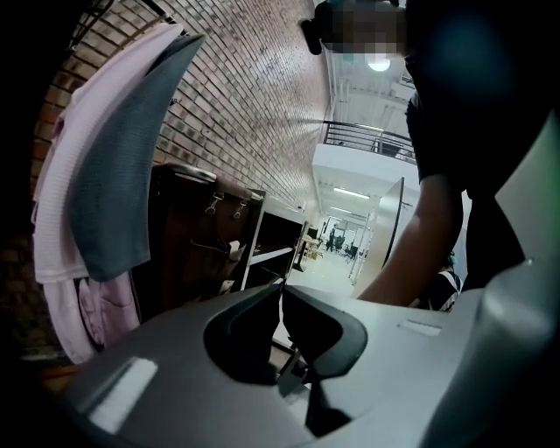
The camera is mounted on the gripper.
- the point at (237, 252) z distance from camera: 40.3 cm
- measured depth of the point at (257, 243): 81.6 cm
- the point at (219, 197) / the point at (359, 213) distance: 550.7 cm
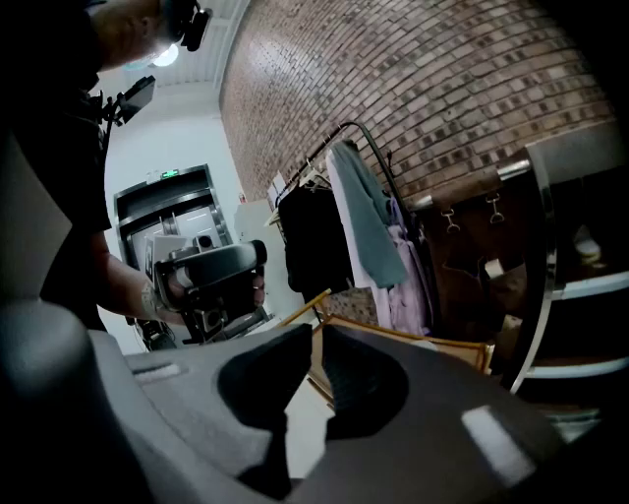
- the point at (450, 190) z distance from camera: 24.0 cm
- measured depth of the point at (224, 186): 236.1 cm
- the point at (241, 123) / the point at (373, 277) distance: 277.2 cm
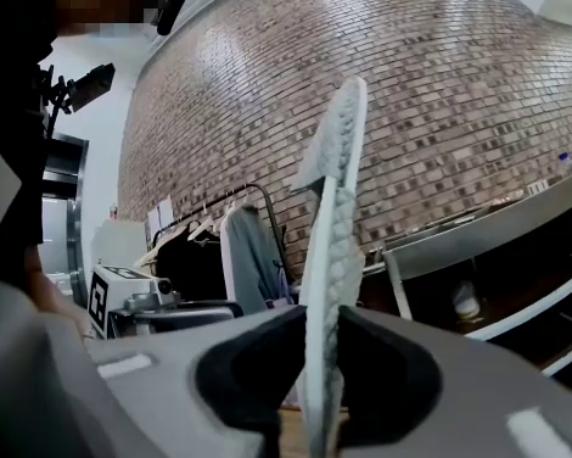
- the point at (331, 44) z distance from camera: 89.6 cm
- measured depth of the point at (354, 49): 82.7 cm
- the point at (354, 49) / the point at (250, 145) distance: 95.4 cm
